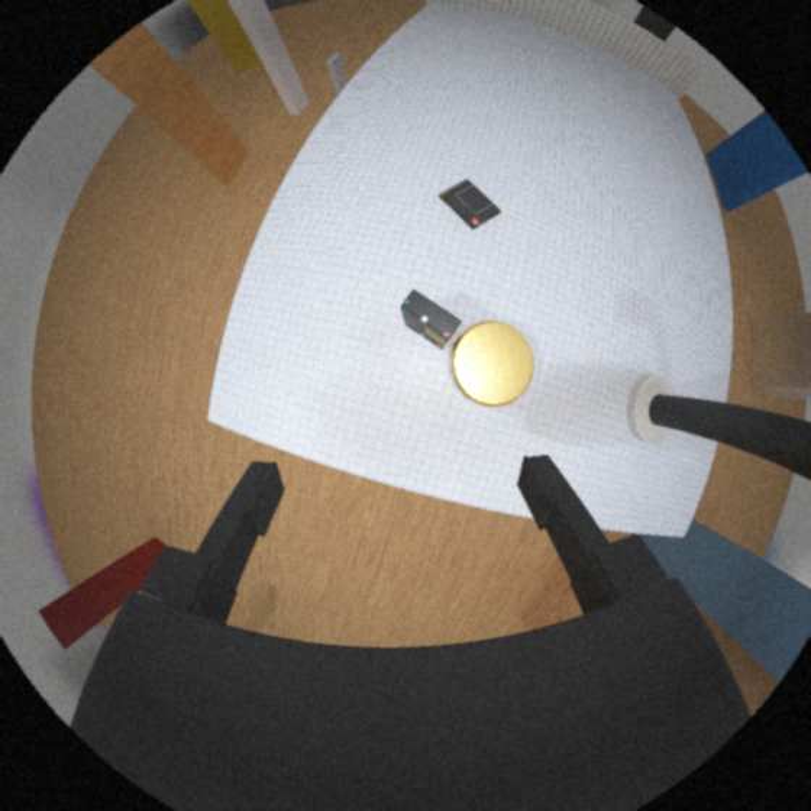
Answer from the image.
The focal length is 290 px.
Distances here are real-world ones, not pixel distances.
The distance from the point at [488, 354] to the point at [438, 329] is 2.8 in.
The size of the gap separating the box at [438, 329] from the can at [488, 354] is 0.2 in.
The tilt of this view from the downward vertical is 5 degrees.
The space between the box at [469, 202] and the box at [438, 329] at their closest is 4.8 in.
